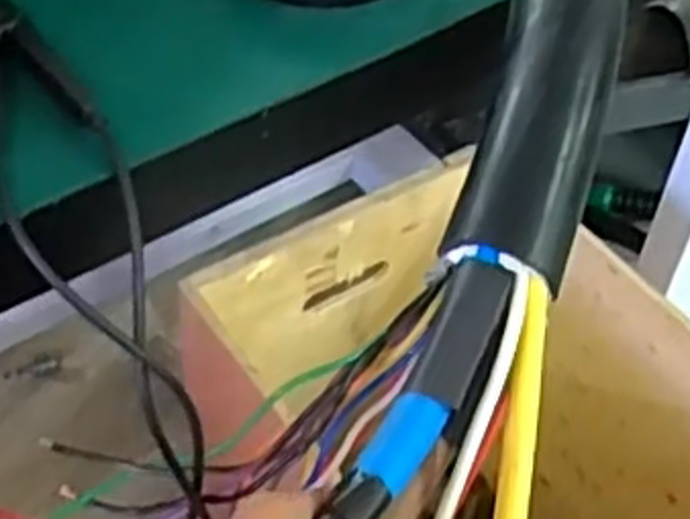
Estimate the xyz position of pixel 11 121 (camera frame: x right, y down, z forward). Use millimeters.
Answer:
(-107, -44, 364)

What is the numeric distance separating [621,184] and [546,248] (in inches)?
41.78

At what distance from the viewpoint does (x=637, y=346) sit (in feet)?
2.79

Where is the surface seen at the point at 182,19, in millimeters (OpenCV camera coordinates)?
(-58, -86, 408)

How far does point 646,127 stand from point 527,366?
1.06m

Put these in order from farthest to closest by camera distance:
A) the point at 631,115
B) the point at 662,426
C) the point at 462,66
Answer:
the point at 631,115 → the point at 662,426 → the point at 462,66

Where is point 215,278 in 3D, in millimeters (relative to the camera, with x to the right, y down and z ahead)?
(-92, 14, 814)

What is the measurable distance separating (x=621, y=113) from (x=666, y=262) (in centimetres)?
43.8

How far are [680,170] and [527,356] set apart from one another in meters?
0.60

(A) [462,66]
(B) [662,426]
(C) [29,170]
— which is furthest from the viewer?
(B) [662,426]

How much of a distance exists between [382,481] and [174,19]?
18.4 centimetres

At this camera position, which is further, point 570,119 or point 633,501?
point 633,501

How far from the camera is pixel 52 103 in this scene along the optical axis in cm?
37.1

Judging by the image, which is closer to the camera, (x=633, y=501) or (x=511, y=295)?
(x=511, y=295)

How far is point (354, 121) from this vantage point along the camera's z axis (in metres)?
0.42

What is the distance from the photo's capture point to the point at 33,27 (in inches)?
15.32

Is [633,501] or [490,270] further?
[633,501]

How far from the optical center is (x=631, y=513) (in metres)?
0.96

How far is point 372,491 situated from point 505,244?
9.1 centimetres

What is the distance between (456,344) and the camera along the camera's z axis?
1.138 feet

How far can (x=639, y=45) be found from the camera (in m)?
1.35

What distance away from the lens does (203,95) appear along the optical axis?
379 mm

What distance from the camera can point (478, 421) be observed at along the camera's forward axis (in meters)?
0.34
